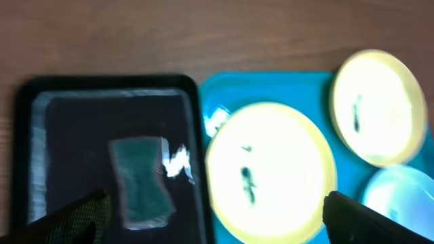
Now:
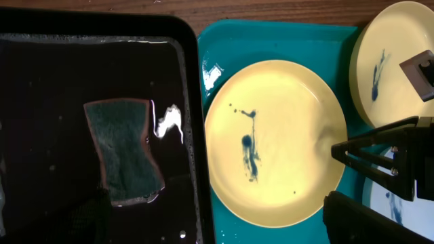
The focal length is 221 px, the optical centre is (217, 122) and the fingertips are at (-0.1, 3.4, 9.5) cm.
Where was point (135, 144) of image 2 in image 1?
[150, 173]
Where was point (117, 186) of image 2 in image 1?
[135, 209]
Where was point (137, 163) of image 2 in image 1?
[151, 190]
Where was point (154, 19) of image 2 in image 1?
[167, 77]
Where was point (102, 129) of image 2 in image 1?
[125, 161]
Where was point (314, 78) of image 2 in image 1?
[300, 117]
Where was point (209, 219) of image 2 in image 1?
[211, 237]
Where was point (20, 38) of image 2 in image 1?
[69, 95]
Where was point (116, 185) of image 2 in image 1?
[135, 208]
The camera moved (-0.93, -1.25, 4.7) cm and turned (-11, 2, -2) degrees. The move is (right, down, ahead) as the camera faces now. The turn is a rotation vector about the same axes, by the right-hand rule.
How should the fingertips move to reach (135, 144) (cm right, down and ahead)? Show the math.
In image 1: (150, 173)
Lens distortion: small
Corrected for the turn = (150, 173) rotated by (11, -2, 2) degrees = (142, 128)
Shift in y = 128 − 144 = -16 px
Pixels from centre = 128 − 122 = 6 px
Depth = (focal length × move down − pixels from centre × move ahead) / shift = (221 × (-1.25) − 6 × 4.7) / (-16) = (-276.25 − 28.2) / (-16) = -304.45 / (-16) = 19.0 cm
Right of the camera ≈ -7.2 cm
Down from the camera ≈ 1.9 cm
Offset = (right, down, depth) − fingertips = (-7.2, 1.9, 19.0) − (-0.1, 3.4, 9.5) = (-7.1, -1.5, 9.5) cm
Between the fingers? no
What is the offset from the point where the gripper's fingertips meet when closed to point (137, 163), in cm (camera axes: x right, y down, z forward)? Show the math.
In image 1: (151, 190)
Lens distortion: small
Corrected for the turn = (151, 190) rotated by (11, -2, 2) degrees = (144, 144)
Shift in y = 144 − 163 = -19 px
Pixels from centre = 144 − 122 = 22 px
Depth = (focal length × move down − pixels from centre × move ahead) / shift = (221 × (-1.25) − 22 × 4.7) / (-19) = (-276.25 − 103.4) / (-19) = -379.65 / (-19) = 20.0 cm
Right of the camera = (x − centre x) × depth / focal length = (137 − 217) × 20.0 / 221 = -7.2 cm
Down from the camera = (y − centre y) × depth / focal length = (163 − 122) × 20.0 / 221 = 3.7 cm
Offset = (right, down, depth) − fingertips = (-7.2, 3.7, 20.0) − (-0.1, 3.4, 9.5) = (-7.1, 0.3, 10.5) cm
Between the fingers? no
